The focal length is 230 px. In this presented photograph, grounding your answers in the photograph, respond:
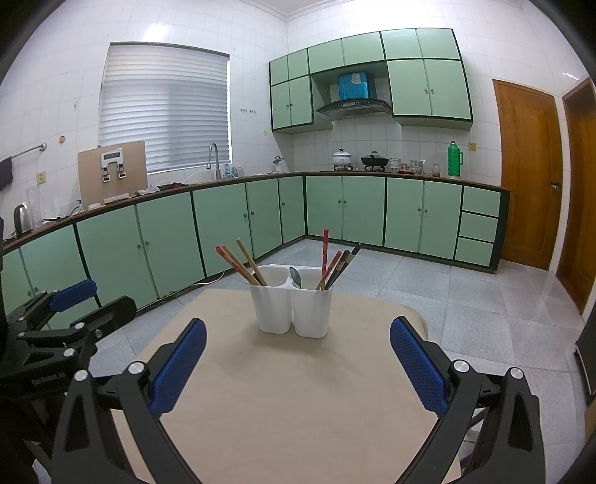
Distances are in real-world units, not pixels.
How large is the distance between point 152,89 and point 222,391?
2350mm

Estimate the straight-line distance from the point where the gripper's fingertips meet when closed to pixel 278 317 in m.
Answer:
0.306

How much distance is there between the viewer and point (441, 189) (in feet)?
5.469

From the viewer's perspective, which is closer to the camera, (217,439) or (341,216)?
(217,439)

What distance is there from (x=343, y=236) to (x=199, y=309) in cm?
211.8

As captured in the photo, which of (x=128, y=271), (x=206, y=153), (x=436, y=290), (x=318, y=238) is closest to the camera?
(x=128, y=271)

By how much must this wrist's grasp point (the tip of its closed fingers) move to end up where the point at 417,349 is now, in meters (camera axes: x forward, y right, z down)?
(-0.044, 0.052, 0.006)

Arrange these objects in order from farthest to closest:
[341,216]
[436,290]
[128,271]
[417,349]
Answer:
[341,216], [436,290], [128,271], [417,349]

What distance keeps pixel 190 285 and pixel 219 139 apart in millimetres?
1559

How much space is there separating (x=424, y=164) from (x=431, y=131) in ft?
1.590

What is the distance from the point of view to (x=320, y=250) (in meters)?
2.389

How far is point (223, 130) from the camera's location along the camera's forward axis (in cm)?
213.8

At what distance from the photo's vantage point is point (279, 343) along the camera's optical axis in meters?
0.418

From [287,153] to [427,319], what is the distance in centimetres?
276.0

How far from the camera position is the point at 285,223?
94.59 inches

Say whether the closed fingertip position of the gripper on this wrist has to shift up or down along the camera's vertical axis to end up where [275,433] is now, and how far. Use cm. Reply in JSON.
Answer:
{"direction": "down", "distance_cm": 20.7}

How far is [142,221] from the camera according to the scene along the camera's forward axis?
3.999 feet

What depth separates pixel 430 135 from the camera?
196.4cm

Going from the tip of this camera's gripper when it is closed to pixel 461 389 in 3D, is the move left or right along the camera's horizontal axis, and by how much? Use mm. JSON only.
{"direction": "right", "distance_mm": 56}

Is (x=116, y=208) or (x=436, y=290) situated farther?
(x=436, y=290)

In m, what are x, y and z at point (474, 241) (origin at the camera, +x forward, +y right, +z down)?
(1.601, 1.579, -0.104)

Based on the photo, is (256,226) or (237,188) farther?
(256,226)

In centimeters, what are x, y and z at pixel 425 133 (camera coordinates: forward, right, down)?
(199.0, 141.3, -133.5)

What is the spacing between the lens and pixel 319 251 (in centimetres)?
233.5

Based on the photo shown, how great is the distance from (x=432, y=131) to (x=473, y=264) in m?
1.481

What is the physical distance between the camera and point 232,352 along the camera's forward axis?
392 millimetres

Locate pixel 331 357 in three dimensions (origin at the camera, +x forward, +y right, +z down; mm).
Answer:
(374, 59, 186)
